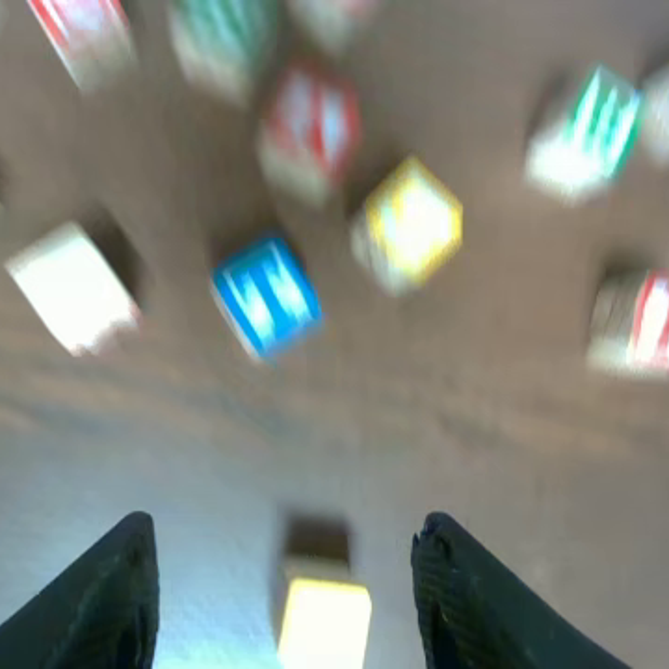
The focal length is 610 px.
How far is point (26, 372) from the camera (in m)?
0.24
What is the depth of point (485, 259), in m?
0.27
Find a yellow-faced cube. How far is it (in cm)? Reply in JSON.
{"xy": [407, 235], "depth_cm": 23.3}
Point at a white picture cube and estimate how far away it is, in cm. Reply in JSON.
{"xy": [64, 275], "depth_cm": 21.4}
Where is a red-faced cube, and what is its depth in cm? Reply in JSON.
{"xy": [651, 307], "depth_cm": 24.6}
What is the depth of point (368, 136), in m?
0.27
